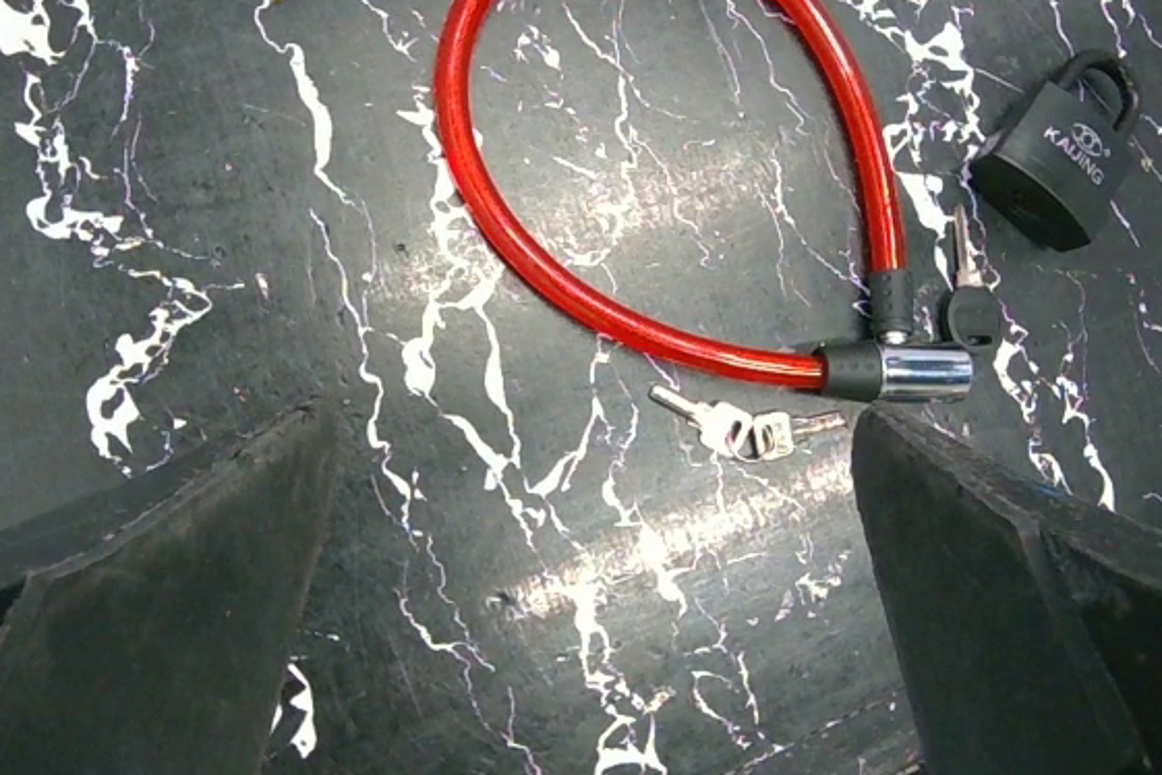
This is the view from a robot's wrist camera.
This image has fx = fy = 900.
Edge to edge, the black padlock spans 52 millimetres.
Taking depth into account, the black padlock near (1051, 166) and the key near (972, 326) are 71 millimetres apart.
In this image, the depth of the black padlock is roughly 358 millimetres.
